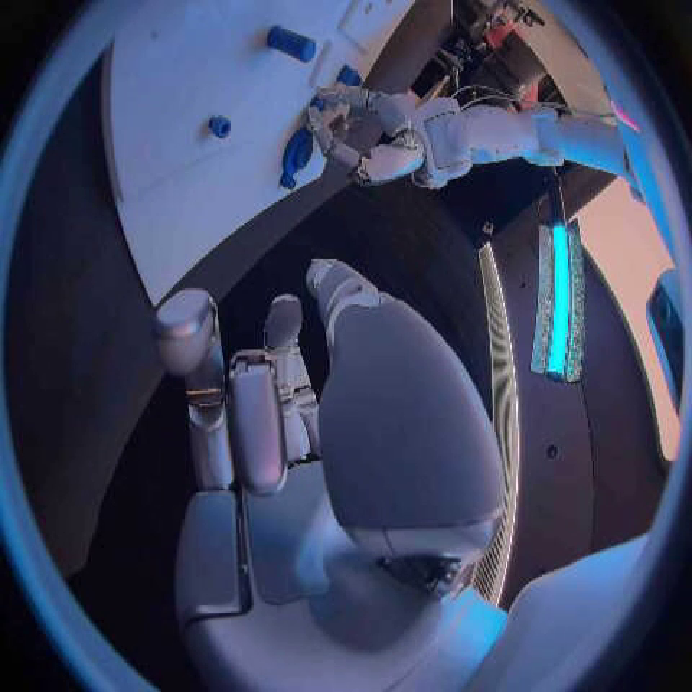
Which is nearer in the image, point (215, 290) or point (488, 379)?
point (215, 290)

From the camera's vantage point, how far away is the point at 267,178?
22.3 centimetres

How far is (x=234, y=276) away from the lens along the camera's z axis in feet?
1.03

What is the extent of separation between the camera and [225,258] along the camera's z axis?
26.0cm

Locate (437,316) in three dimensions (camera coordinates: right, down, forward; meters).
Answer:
(0.705, -0.166, 1.321)

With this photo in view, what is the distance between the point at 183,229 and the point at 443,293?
1663mm

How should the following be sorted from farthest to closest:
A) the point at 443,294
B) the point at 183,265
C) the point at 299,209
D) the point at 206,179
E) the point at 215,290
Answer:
the point at 443,294 → the point at 299,209 → the point at 215,290 → the point at 183,265 → the point at 206,179

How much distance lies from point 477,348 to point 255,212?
75.06 inches

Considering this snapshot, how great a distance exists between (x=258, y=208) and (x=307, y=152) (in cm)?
10.1

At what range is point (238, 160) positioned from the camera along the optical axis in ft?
0.51

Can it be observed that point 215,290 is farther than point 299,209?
No

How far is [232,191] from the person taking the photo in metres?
0.18

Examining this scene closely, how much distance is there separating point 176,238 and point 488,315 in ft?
8.41

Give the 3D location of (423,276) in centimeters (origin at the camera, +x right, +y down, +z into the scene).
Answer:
(62.1, -41.8, 137.0)

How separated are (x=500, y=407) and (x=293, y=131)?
2.08 m

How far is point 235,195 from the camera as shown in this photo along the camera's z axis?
188 millimetres

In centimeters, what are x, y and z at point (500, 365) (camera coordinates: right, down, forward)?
(163.4, 17.0, 159.6)

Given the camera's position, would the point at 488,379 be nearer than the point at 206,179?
No

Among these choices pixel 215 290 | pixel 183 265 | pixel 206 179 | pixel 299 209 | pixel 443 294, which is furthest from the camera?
pixel 443 294

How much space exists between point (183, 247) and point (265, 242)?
0.731 ft

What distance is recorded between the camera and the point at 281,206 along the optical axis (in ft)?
1.09

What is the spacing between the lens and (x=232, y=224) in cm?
21.9

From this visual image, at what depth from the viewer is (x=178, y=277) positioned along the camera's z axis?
0.570ft
